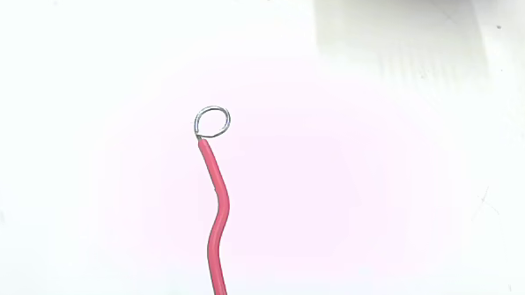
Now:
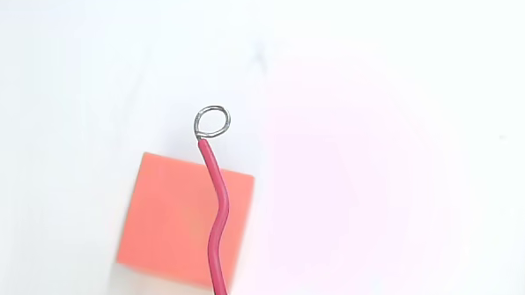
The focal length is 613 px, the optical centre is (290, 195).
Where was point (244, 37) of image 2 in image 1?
out of view
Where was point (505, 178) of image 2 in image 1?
out of view
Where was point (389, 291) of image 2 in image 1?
[71, 3]
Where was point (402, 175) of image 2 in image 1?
out of view
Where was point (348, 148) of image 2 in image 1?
out of view
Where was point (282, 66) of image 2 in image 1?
out of view
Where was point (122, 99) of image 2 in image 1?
out of view
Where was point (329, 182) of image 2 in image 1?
out of view
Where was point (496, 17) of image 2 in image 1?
out of view
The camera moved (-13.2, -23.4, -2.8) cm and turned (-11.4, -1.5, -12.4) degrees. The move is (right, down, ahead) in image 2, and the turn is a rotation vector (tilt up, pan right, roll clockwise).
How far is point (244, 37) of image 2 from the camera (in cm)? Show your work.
Same point in image 1: out of view, so can't triangulate
Depth by eye ≈ 31.7 cm
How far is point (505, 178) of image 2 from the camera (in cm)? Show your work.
Same point in image 1: out of view, so can't triangulate
Depth by eye ≈ 31.8 cm
